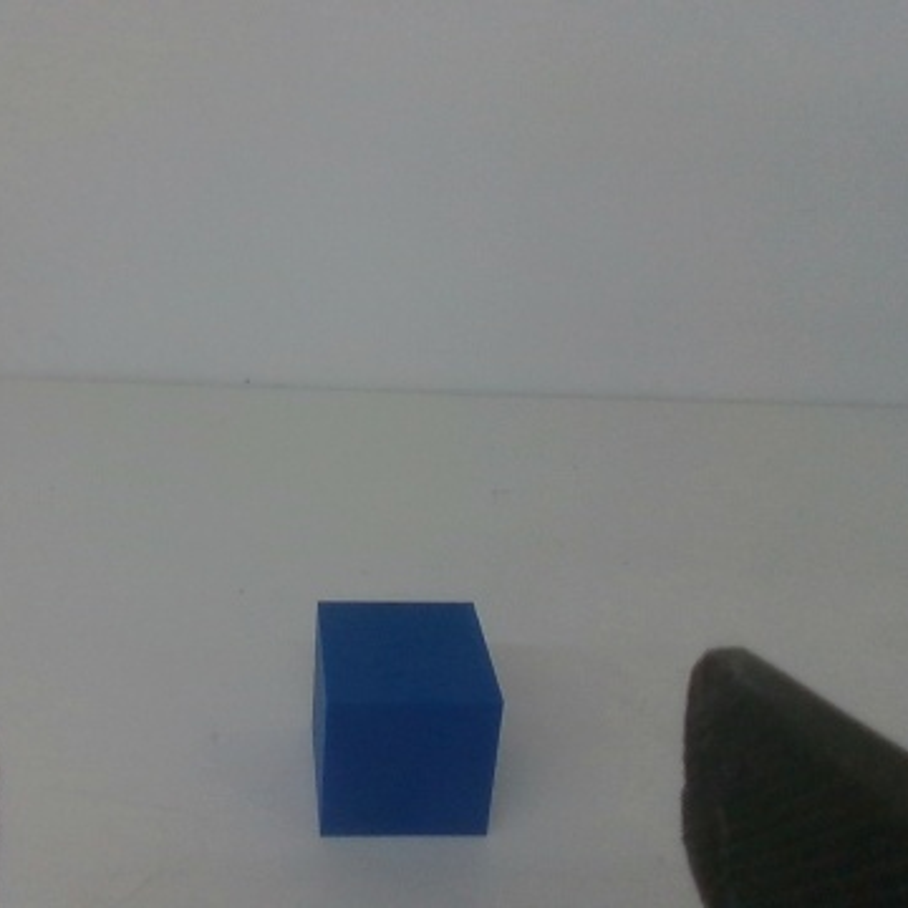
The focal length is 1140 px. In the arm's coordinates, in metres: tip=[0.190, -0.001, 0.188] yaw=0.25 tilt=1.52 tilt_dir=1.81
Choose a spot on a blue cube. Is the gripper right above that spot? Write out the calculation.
Blue cube: at (404, 715)
Going straight down, the gripper lands: below the image
Error right in the image ≈ 0.026 m
Error up in the image ≈ 0.164 m
Image right, in the arm's axes = (cos(yaw), sin(yaw)) = (cos(0.25), sin(0.25)) = (0.969, 0.247)
Image up, in the arm's axes = (-sin(yaw), cos(yaw)) = (-0.247, 0.969)
Move = error right · image right + error up · image up = 0.026 · (0.969, 0.247) + 0.164 · (-0.247, 0.969) = (-0.015, 0.165) m
New position = tip + move = (0.190, -0.001) + (-0.015, 0.165) = (0.175, 0.164) m
Length of the move = √((-0.015)² + 0.165²) = 0.166 m
Lined up (within 0.02 m)? 0.166 ≥ 0.02, so no
